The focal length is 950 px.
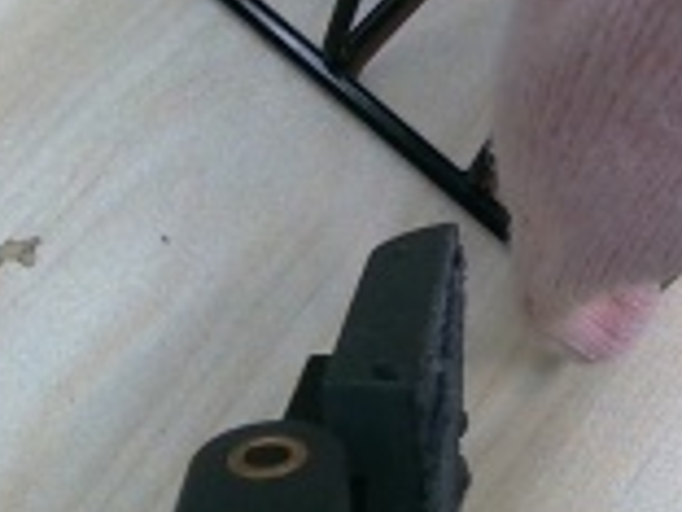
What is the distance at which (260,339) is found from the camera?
0.160m

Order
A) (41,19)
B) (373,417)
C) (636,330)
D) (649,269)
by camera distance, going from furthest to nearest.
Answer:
(41,19)
(636,330)
(649,269)
(373,417)

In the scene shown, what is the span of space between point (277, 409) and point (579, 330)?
0.051 m

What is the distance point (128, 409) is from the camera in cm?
16.0

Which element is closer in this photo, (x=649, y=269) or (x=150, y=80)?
(x=649, y=269)

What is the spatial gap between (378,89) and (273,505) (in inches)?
4.26

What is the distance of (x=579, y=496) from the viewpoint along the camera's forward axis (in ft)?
0.498

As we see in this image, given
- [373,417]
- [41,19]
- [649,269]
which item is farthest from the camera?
[41,19]

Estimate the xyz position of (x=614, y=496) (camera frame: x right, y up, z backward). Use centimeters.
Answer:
(4.5, -4.0, -15.1)

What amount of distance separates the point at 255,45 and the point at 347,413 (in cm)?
10.4

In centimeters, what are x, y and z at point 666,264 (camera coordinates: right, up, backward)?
(3.5, -0.1, -9.7)

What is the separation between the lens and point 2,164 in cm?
16.9

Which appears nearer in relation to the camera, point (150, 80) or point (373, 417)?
point (373, 417)

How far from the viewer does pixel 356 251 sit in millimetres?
161

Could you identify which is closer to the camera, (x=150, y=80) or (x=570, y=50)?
(x=570, y=50)

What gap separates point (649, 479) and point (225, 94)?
0.316ft

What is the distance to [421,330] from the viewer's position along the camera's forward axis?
3.29 inches

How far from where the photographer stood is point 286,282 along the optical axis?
0.161 meters

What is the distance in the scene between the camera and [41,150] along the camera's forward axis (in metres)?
0.168

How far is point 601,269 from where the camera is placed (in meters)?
0.104

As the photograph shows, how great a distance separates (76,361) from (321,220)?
4.5 cm

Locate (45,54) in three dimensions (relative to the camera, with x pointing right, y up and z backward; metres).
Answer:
(-0.049, 0.034, -0.171)

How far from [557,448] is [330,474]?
9.2cm
